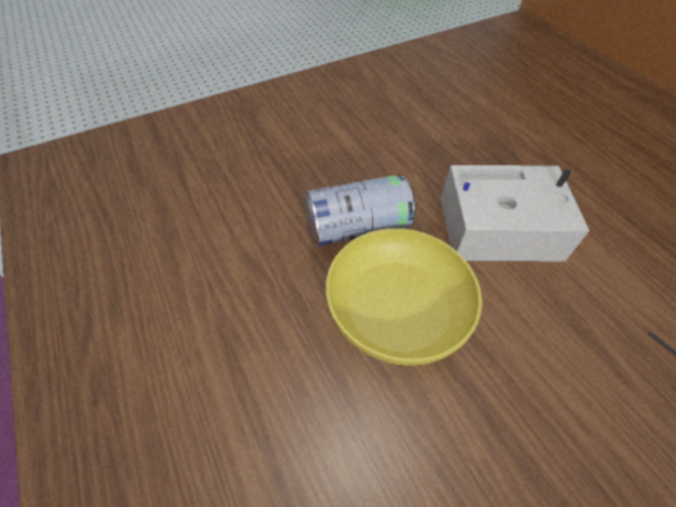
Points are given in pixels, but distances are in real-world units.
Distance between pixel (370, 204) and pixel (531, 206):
18 cm
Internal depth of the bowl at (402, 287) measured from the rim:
3 cm
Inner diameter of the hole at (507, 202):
2 cm
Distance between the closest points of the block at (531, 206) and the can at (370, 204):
5 cm
